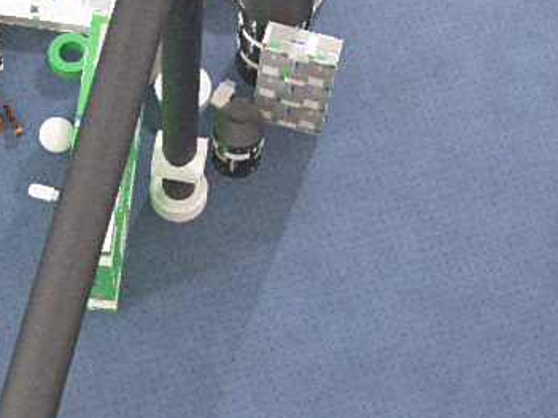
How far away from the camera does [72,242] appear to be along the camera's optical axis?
946 millimetres

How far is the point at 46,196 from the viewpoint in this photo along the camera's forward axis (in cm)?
167.0

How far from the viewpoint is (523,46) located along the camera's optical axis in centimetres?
181.6

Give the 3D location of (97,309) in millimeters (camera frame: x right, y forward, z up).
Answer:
(-214, 1619, -118)

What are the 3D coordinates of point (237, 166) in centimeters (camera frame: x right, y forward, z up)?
(-5.1, 167.2, 5.3)

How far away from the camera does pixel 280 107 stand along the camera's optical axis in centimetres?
169.3

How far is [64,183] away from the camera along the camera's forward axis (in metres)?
0.97

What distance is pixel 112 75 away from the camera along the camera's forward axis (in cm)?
98.4

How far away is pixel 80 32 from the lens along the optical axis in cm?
177.0

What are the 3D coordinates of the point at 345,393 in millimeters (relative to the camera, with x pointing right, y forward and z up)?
(79, 1608, -217)

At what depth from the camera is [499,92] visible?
1.78 m

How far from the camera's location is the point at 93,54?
1.53 metres
